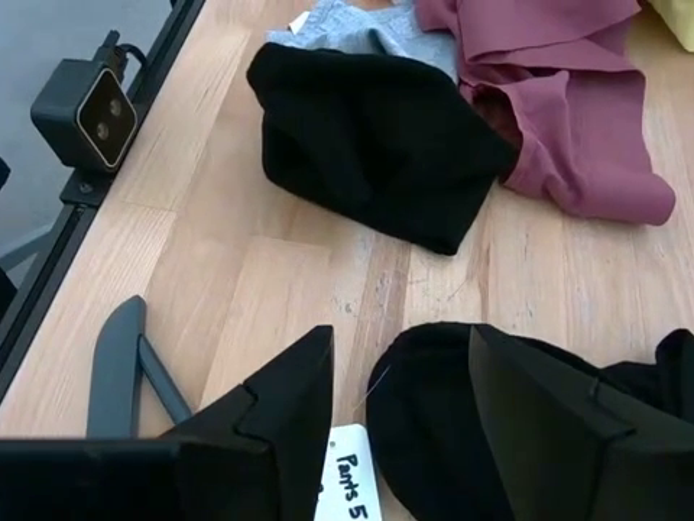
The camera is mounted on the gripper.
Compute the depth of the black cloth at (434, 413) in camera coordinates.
8.0 inches
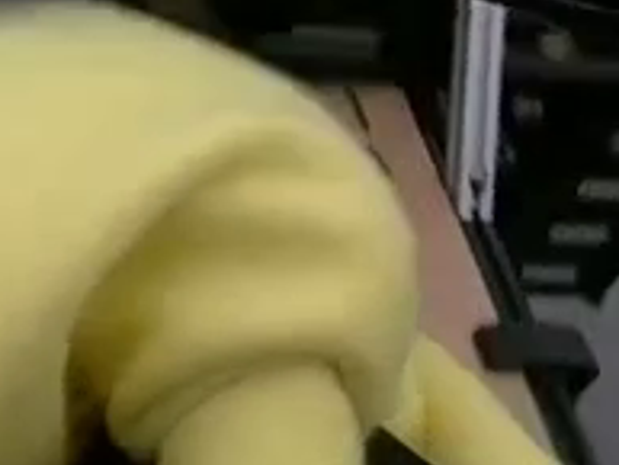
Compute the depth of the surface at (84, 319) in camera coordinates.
3.4 inches
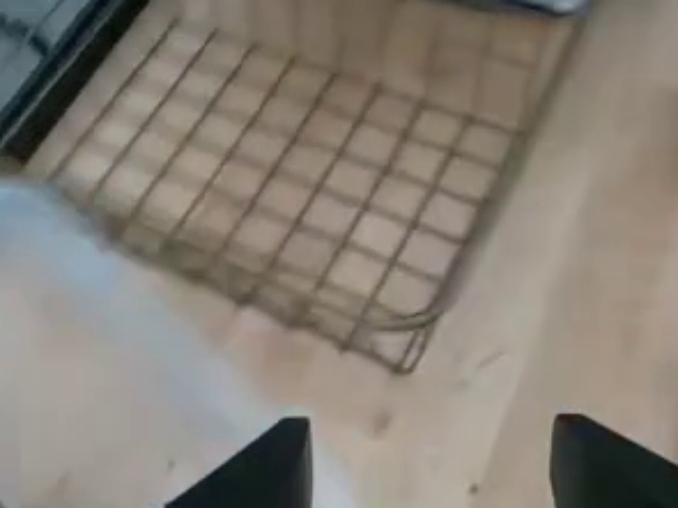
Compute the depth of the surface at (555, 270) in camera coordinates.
14.6 inches
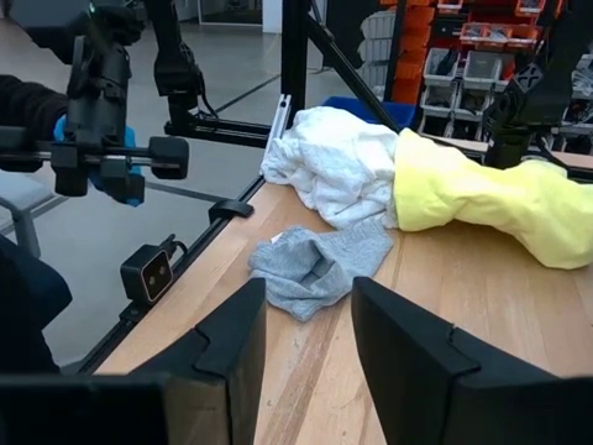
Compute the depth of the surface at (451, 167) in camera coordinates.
20.5 inches
